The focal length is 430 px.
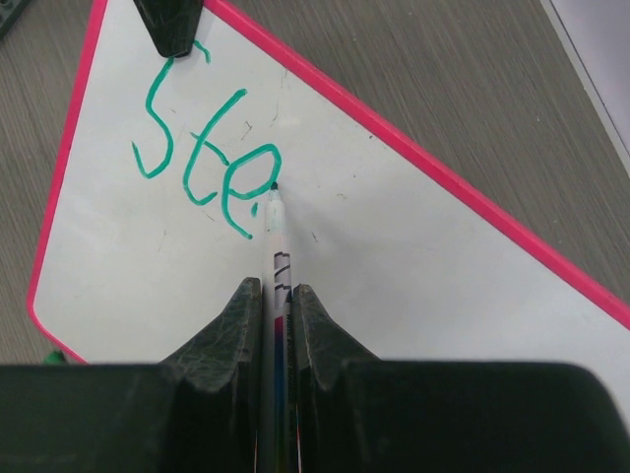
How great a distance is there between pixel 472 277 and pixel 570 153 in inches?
14.28

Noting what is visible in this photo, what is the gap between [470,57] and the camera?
45.8 centimetres

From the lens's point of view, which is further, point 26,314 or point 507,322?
point 26,314

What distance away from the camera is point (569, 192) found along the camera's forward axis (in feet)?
1.484

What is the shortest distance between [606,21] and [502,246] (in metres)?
0.448

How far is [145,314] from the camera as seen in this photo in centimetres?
25.3

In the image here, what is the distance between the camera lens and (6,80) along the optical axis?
35.7cm

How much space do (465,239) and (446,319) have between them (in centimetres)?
3.9

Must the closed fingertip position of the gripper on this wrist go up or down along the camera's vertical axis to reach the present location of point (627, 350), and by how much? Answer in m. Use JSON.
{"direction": "down", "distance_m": 0.025}

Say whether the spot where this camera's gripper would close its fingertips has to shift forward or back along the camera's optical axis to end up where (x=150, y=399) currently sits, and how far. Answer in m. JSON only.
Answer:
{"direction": "back", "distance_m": 0.114}

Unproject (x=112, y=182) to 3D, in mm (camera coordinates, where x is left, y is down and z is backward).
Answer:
(105, -28, -215)

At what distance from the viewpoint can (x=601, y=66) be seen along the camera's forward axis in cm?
48.7

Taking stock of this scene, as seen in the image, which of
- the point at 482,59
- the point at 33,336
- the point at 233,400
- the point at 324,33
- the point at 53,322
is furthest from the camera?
the point at 482,59

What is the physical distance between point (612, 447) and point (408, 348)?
172 mm

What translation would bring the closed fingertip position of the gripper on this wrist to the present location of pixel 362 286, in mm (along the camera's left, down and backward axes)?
(-34, 3, -46)

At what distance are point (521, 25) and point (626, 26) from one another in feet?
0.321

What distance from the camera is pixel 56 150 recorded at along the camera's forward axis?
1.163 ft

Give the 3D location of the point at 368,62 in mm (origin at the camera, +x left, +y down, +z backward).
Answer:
(-53, -174, -433)

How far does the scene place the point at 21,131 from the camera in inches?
13.84

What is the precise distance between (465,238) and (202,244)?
122mm

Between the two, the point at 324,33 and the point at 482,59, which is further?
the point at 482,59

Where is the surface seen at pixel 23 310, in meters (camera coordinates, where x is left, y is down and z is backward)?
(0.237, 0.060, -0.327)

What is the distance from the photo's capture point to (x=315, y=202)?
0.183m

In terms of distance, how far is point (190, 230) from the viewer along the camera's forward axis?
21.1 cm

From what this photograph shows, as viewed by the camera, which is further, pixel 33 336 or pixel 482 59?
pixel 482 59

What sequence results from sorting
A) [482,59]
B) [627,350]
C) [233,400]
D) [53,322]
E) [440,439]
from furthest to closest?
1. [482,59]
2. [53,322]
3. [627,350]
4. [233,400]
5. [440,439]

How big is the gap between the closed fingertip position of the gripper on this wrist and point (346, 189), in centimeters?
5.4
